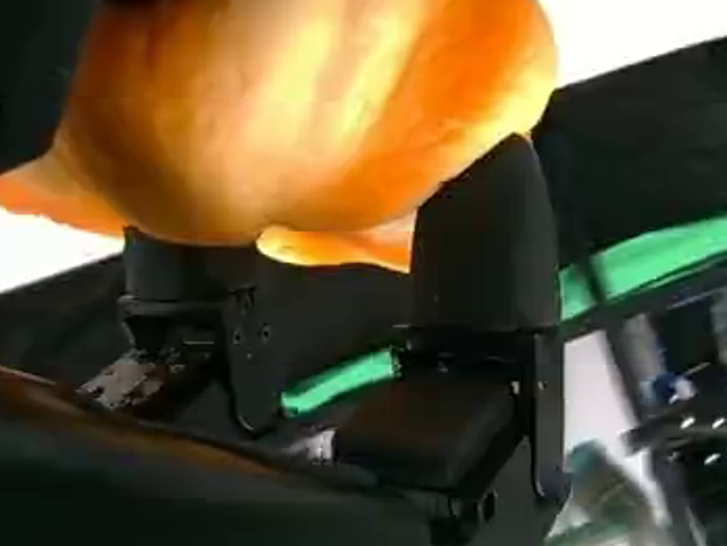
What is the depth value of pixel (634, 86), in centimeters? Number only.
81.1
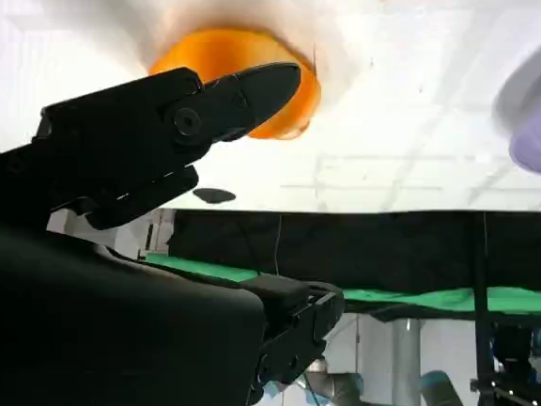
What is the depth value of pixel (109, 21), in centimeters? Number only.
19.6
